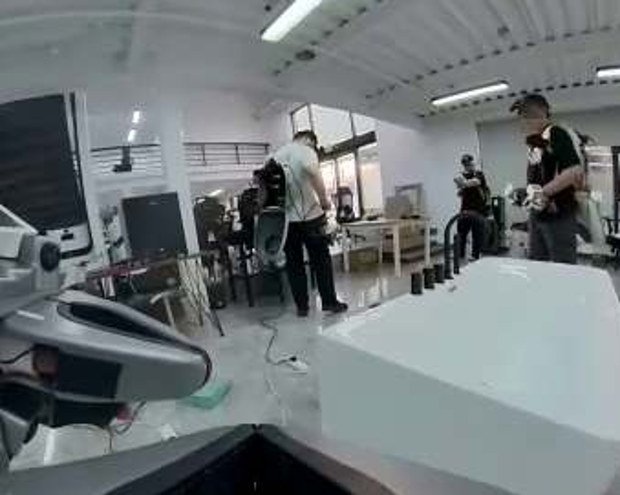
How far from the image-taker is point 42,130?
7.441 ft

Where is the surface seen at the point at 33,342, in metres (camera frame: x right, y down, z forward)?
(-0.118, 0.036, 0.078)

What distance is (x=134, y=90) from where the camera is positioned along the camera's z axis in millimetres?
2387

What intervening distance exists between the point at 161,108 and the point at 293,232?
6.317ft

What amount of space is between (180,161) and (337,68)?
2384mm

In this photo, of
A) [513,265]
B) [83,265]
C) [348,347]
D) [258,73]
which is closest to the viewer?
[348,347]

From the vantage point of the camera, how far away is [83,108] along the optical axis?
2.375 meters

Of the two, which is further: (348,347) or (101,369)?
(348,347)

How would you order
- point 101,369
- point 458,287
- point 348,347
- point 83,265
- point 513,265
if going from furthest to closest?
1. point 83,265
2. point 513,265
3. point 458,287
4. point 348,347
5. point 101,369

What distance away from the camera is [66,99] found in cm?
235.8

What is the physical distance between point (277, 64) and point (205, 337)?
3.236m

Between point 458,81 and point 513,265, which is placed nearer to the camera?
point 513,265

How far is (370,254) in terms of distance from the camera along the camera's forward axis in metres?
4.377

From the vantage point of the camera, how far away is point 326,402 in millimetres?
722

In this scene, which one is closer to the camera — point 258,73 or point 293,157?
point 293,157

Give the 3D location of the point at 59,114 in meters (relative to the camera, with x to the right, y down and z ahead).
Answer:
(-2.760, -1.713, 2.341)

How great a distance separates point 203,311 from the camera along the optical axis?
259.8 centimetres

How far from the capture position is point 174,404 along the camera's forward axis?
3.867ft

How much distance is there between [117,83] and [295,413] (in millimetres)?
3263

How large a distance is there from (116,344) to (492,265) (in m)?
1.748

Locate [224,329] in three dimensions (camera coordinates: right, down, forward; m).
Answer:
(-0.747, 0.711, 2.247)

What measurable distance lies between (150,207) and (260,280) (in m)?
1.603

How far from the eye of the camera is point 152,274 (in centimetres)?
279.8
